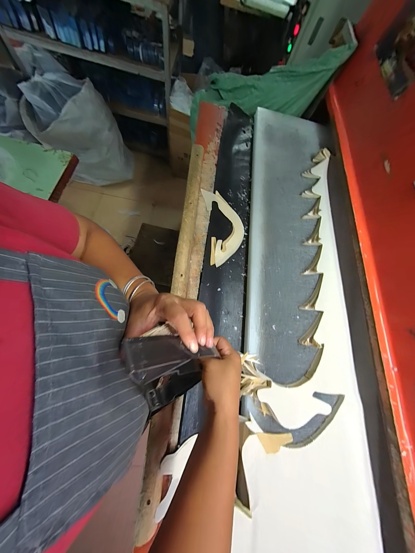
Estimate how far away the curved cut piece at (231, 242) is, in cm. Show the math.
Edge pixels: (209, 191), (218, 267)
Physical size ≈ 24.9 cm
Size in the image = √((218 − 209)² + (267 − 191)²) = 77 px
Focal length ≈ 170 px
Distance = focal length × physical size ÷ size in the image = 170 × 24.9 ÷ 77 = 55.0 cm
